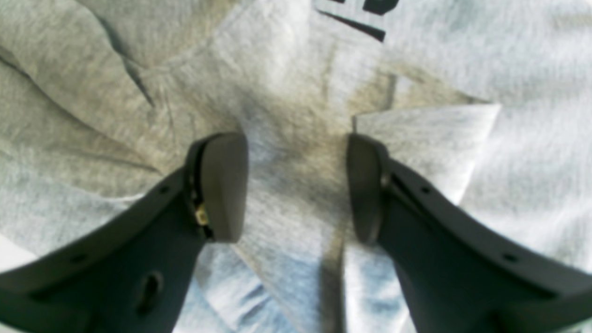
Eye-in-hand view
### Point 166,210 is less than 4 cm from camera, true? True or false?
False.

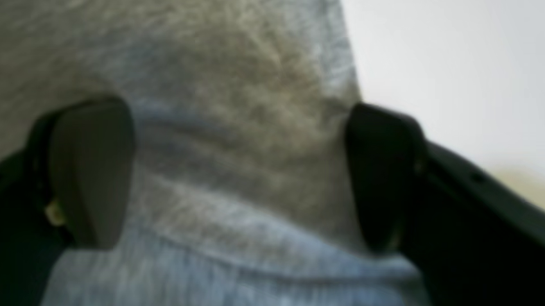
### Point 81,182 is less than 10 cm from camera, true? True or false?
True.

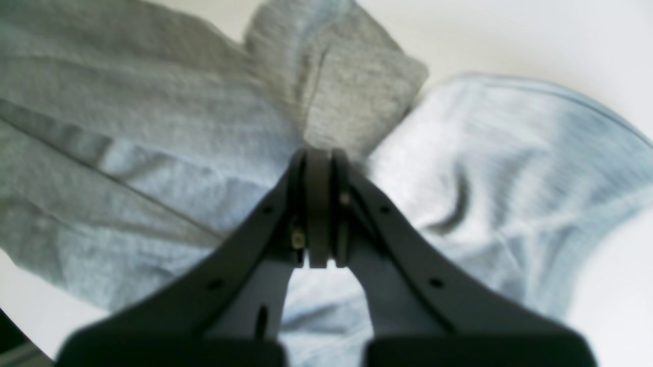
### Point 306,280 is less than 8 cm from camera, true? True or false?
False.

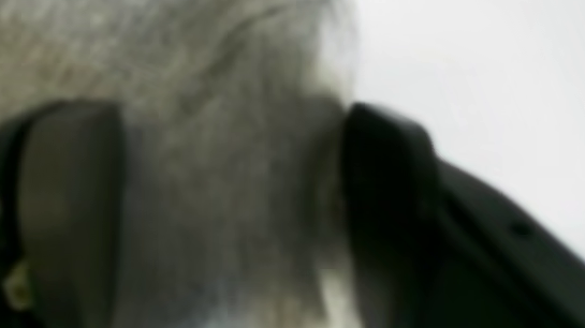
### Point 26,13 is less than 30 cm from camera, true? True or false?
True.

